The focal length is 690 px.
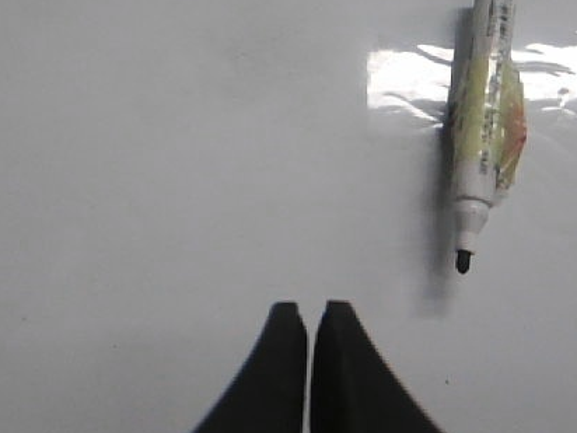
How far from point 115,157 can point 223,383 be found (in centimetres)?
9.5

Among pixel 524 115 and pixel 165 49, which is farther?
pixel 165 49

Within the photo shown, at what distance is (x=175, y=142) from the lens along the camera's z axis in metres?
0.275

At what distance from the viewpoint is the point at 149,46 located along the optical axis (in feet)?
0.942

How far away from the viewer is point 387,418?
0.081 metres

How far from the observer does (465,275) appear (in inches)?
10.24

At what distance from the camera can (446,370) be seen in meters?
0.250

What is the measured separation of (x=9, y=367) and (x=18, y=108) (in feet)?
0.326

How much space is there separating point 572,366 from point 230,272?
12.7 cm

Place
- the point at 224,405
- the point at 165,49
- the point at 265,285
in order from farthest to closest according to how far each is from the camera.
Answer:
the point at 165,49
the point at 265,285
the point at 224,405

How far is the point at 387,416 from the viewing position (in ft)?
0.268

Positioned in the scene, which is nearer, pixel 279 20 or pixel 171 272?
pixel 171 272

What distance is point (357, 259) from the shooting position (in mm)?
262

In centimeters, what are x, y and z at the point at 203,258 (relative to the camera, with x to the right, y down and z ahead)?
(-3.2, 1.5, 26.1)

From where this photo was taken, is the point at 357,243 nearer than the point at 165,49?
Yes

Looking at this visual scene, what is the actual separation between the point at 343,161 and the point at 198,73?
0.234ft

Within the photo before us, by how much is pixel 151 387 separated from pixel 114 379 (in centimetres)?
1.3

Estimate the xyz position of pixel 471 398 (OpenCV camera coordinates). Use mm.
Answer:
(64, 63, 248)

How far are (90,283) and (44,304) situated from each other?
17 millimetres

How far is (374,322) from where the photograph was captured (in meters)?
0.255

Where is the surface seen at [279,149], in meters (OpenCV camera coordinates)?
(-0.004, -0.027, 0.274)

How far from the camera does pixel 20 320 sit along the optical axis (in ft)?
0.829

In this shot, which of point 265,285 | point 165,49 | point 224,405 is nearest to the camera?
point 224,405
